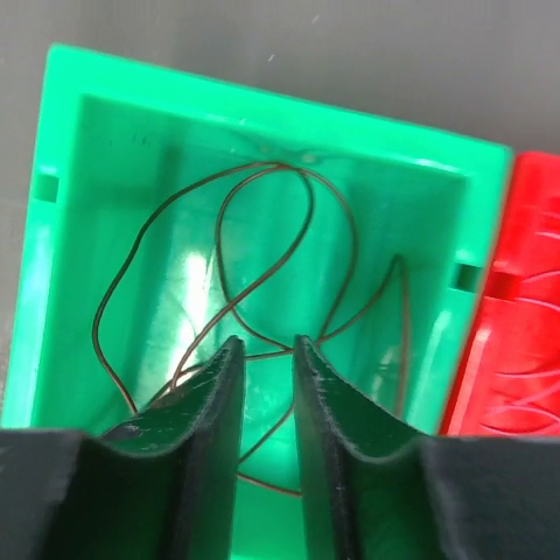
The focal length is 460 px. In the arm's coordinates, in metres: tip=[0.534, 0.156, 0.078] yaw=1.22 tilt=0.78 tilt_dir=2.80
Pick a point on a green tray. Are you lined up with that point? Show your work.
Green tray: pixel (131, 131)
Spot straight below the gripper: (271, 319)
Offset right in the image ≈ -0.041 m
Offset up in the image ≈ 0.067 m
Image right, in the arm's axes = (cos(yaw), sin(yaw)) = (cos(1.22), sin(1.22)) = (0.344, 0.939)
Image up, in the arm's axes = (-sin(yaw), cos(yaw)) = (-0.939, 0.344)
Move = offset right × image right + offset up × image up = -0.041 × (0.344, 0.939) + 0.067 × (-0.939, 0.344) = (-0.077, -0.015) m
Target = tip + move = (0.534, 0.156) + (-0.077, -0.015) = (0.457, 0.141) m
Length of the move = √((-0.077)² + (-0.015)²) = 0.078 m
Lined up (within 0.02 m)? 0.078 ≥ 0.02, so no
